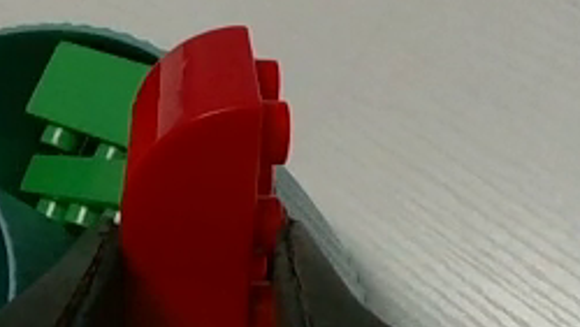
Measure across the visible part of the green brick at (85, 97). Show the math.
Physical span ≈ 1.9 cm
Endpoints: (75, 130), (100, 52)
Span in pixels = √((100 − 75)² + (130 − 52)²) = 82 px
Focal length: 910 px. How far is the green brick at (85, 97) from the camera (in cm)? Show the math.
Depth = focal length × physical span / span in pixels = 910 × 1.9 / 82 = 21.1 cm
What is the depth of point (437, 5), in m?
0.285
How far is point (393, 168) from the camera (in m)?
0.269
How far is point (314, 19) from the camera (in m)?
0.301
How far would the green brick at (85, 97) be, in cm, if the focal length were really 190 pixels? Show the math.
Depth = focal length × physical span / span in pixels = 190 × 1.9 / 82 = 4.4 cm
